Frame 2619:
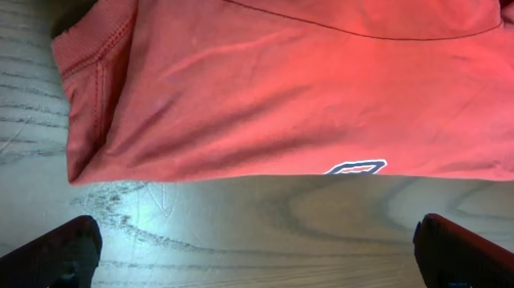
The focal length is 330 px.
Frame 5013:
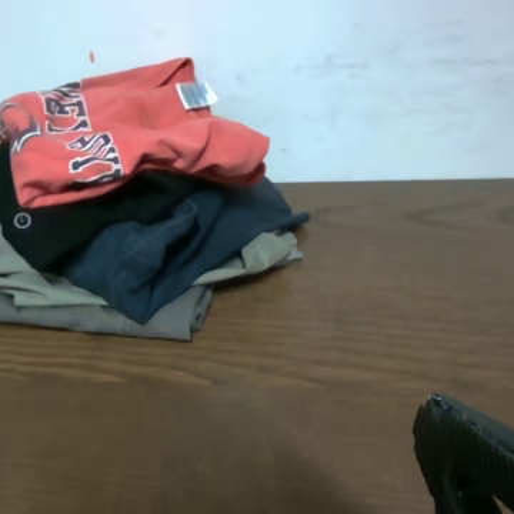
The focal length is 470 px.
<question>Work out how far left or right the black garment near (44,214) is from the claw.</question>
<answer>Left by 0.117m.</answer>
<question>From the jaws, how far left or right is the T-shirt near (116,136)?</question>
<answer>Left by 0.067m.</answer>
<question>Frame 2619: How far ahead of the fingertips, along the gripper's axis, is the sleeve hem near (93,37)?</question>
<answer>0.082m.</answer>
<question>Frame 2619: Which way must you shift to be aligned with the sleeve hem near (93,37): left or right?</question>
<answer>Left.</answer>
